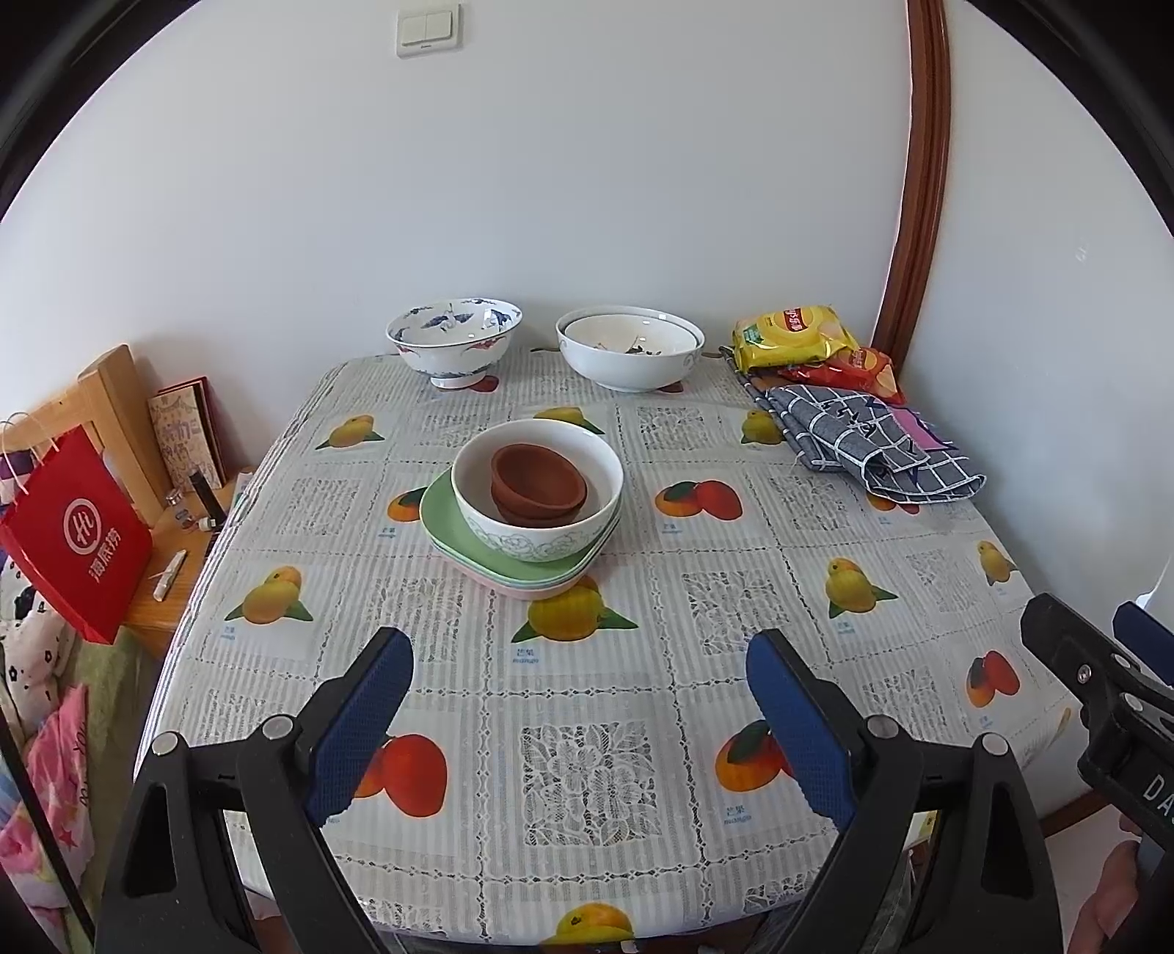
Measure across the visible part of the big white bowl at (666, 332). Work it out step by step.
Actual size ≈ 16.7 cm
Edge pixels: (558, 340), (696, 358)
Size in the image = √((696 − 558)² + (358 − 340)²) = 139 px
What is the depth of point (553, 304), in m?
0.638
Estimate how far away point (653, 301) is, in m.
0.646
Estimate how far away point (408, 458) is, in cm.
44.6
